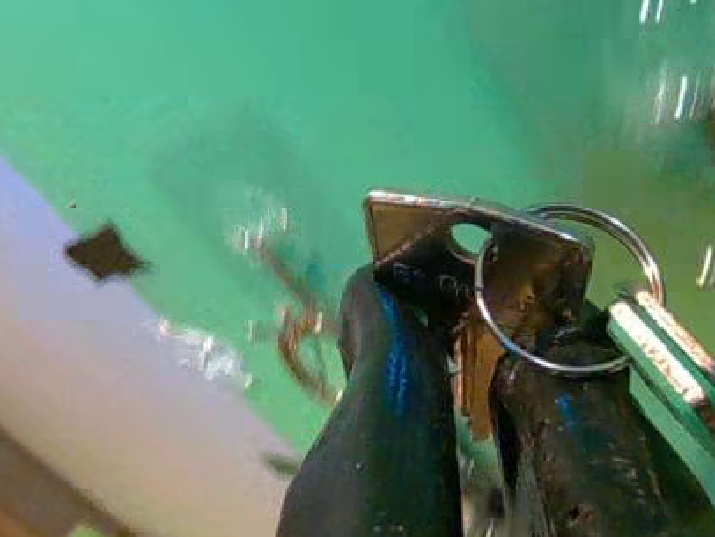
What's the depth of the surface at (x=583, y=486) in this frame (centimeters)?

6.2 cm.

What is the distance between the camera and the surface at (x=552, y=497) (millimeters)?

63 mm.

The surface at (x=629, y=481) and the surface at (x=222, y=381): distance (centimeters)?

22.3 cm.

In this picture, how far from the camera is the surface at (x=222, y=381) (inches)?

10.6 in.

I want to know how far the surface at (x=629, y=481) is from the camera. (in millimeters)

61 mm.

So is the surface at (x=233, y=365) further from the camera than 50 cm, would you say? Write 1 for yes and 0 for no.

0

